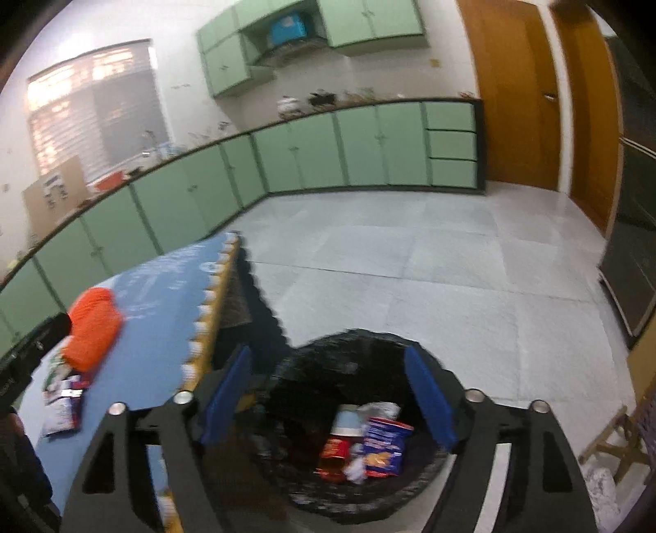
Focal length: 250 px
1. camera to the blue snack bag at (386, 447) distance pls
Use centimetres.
Depth: 42.1 centimetres.
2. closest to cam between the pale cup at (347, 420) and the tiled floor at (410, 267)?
The pale cup is nearer.
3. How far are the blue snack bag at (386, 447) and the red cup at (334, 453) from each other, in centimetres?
10.7 centimetres
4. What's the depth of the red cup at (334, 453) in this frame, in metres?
It's 0.435 metres away.
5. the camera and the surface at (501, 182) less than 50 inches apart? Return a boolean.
False
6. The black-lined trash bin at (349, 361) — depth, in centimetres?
47.4 centimetres, roughly.
